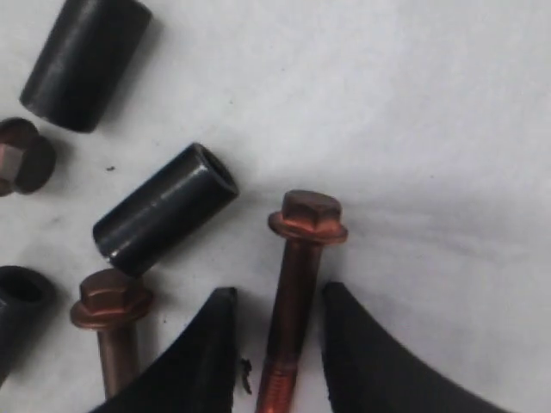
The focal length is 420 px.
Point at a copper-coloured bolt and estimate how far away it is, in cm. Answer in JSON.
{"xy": [27, 154], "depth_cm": 10.3}
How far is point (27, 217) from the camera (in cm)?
11.3
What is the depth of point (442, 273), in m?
0.113
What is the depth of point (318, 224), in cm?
10.1
